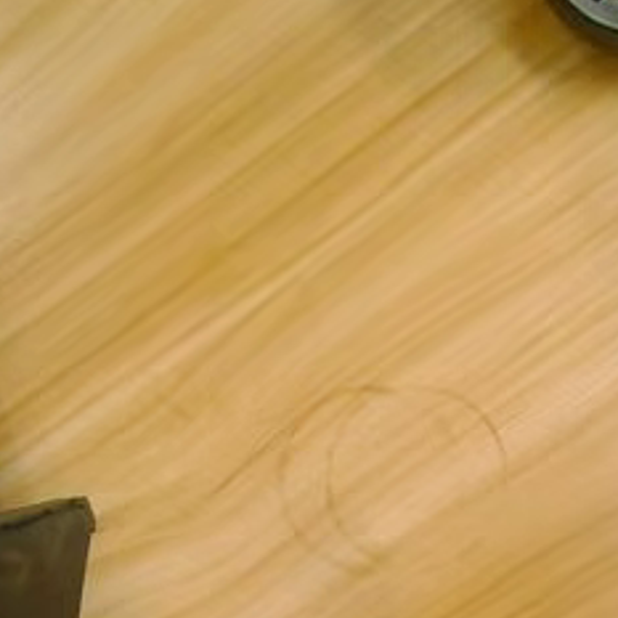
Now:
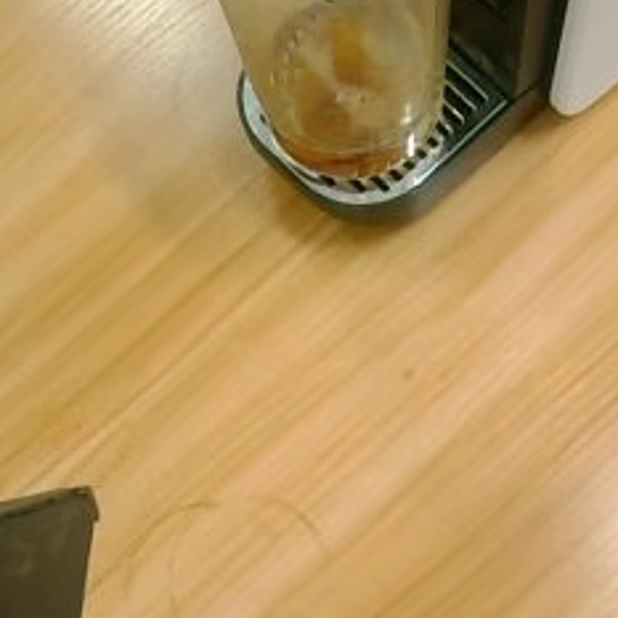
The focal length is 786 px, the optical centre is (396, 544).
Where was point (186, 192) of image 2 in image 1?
out of view
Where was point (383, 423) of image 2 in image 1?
[599, 318]
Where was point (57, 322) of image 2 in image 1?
[228, 140]
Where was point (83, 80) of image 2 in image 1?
out of view
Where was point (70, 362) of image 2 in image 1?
[240, 192]
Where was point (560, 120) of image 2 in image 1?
out of view
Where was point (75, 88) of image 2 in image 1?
out of view
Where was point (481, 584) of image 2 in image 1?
out of view
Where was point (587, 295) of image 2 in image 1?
out of view
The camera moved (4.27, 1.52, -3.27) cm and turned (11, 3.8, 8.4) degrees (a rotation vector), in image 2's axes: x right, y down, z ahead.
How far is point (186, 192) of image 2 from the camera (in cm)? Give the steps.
Same point in image 1: out of view, so can't triangulate
Estimated depth ~ 30.1 cm
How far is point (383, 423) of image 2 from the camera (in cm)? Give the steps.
Same point in image 1: (599, 318)
Lens distortion: small
Without the rotation = (599, 318) rotated by (-11, -3.8, -8.4) degrees = (515, 454)
Disparity in x = 515 - 383 = 132 px
Pixels from centre = 515 - 396 = 119 px
Depth = (focal length * move right - pixels from centre * move ahead) / disparity = (786 * 4.27 - 119 * (-3.27)) / 132 = (3356.22 - (-389.13)) / 132 = 3745.35 / 132 = 28.4 cm
